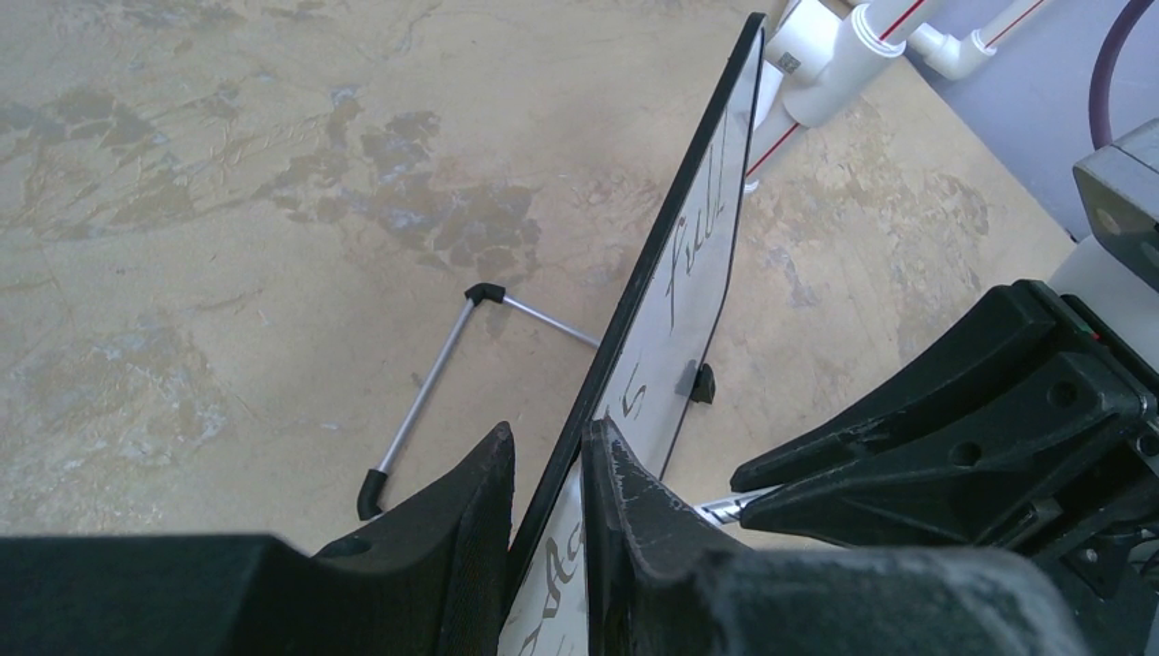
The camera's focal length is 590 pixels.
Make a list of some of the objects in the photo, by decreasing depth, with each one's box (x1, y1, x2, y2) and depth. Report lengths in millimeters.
1. white pvc pipe: [908, 23, 947, 56], 620 mm
2. white pvc pipe: [745, 89, 808, 193], 364 mm
3. white pvc pipe: [752, 62, 783, 130], 340 mm
4. metal stand frame: [357, 283, 600, 521], 312 mm
5. white pvc pipe: [765, 0, 842, 85], 310 mm
6. white pvc pipe: [783, 4, 905, 127], 298 mm

